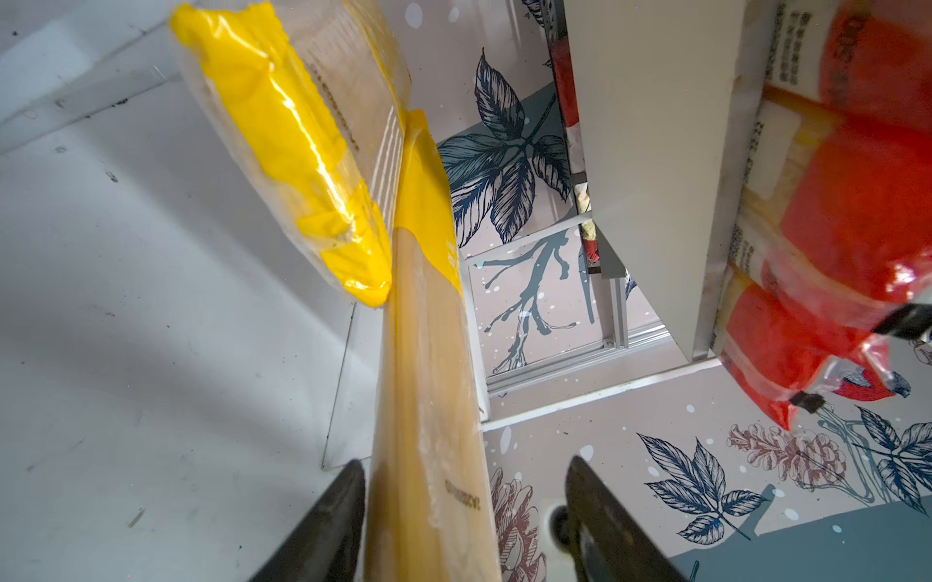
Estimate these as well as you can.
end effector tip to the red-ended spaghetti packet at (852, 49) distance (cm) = 15.7
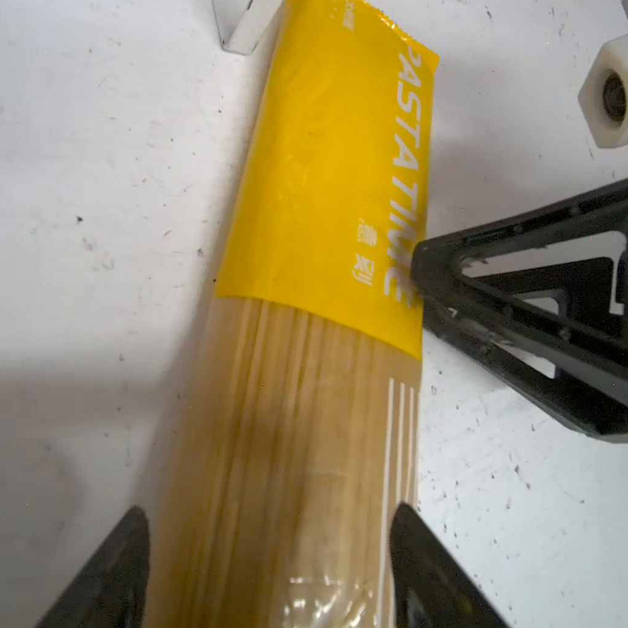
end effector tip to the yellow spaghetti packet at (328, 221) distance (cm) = 9.1
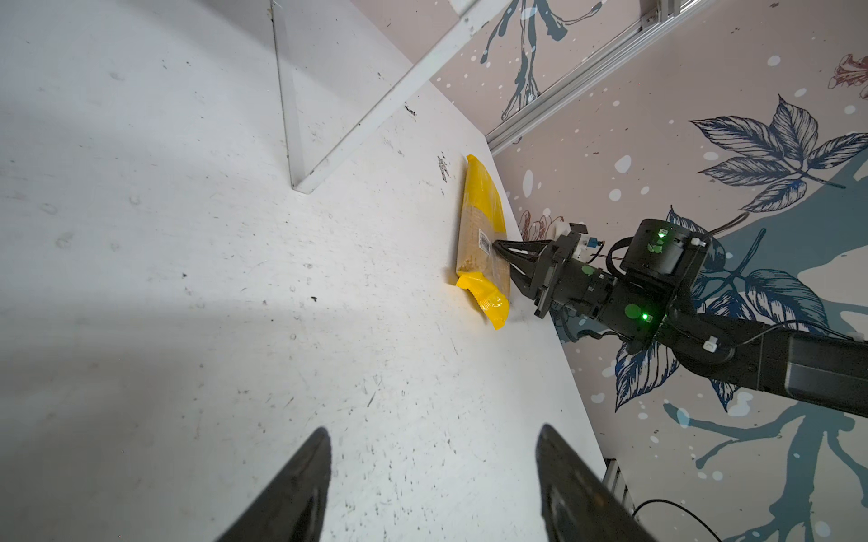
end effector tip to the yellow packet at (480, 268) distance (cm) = 28.6
